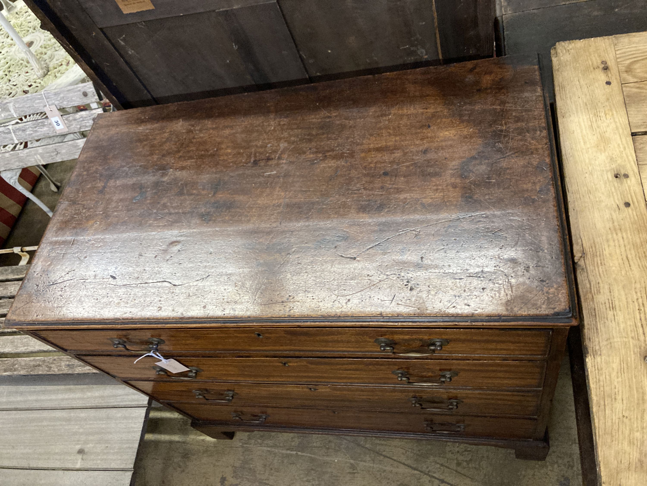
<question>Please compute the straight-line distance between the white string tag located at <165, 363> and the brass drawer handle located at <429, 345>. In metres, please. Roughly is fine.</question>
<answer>My estimate is 0.5 meters.</answer>
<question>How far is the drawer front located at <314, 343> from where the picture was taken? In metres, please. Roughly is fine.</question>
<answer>I'd say 1.3 meters.</answer>
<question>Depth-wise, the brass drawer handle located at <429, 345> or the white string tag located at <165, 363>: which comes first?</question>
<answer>The closer one is the brass drawer handle.</answer>
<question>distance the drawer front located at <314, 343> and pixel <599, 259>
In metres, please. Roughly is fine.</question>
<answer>That's roughly 0.5 meters.</answer>
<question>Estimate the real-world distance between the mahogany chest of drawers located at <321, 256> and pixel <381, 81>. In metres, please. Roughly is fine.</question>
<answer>0.4 meters</answer>
